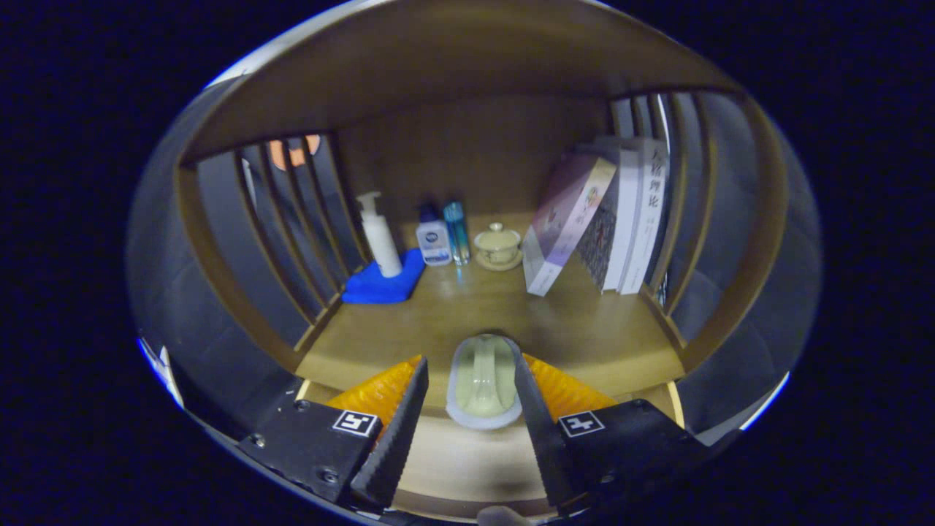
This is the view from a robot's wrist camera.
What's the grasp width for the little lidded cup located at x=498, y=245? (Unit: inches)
About 3.0 inches, judging by the image.
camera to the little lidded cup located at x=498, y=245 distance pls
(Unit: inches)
Looks like 15.5 inches.
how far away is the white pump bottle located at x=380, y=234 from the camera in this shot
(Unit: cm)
It's roughly 39.0 centimeters from the lens.
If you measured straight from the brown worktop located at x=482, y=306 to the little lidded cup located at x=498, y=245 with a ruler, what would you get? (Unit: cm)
Close to 12.3 centimeters.
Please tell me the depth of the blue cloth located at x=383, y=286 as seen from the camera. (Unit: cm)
Approximately 38.6 centimeters.
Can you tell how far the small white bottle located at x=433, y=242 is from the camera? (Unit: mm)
Around 438 millimeters.
